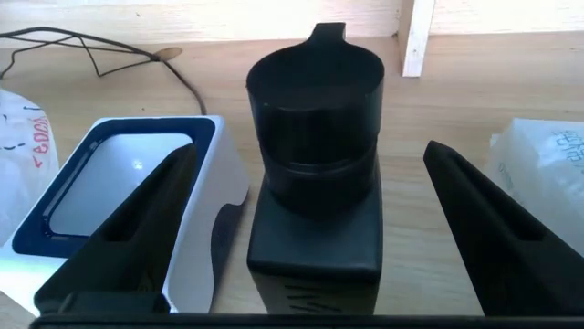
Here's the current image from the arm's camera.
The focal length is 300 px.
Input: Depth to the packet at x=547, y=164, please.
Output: About 130mm.
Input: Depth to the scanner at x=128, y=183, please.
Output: About 158mm.
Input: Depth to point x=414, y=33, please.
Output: About 263mm.
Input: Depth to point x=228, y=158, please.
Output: About 175mm.
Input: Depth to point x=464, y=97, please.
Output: About 238mm.
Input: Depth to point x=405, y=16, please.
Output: About 294mm.
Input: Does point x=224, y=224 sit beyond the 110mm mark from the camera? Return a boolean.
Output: True
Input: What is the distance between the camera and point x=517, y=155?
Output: About 151mm.
